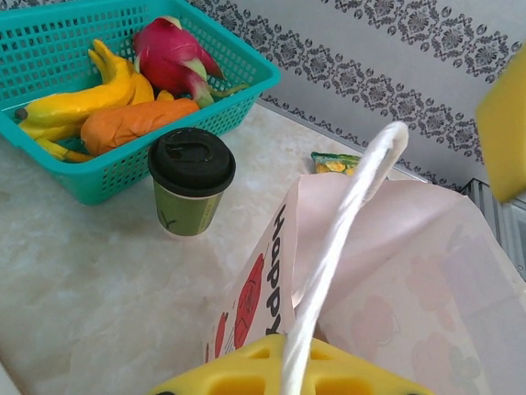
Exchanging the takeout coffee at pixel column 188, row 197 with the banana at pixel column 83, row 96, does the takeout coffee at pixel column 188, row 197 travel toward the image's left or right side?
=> left
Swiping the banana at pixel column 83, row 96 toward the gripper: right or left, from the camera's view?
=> right
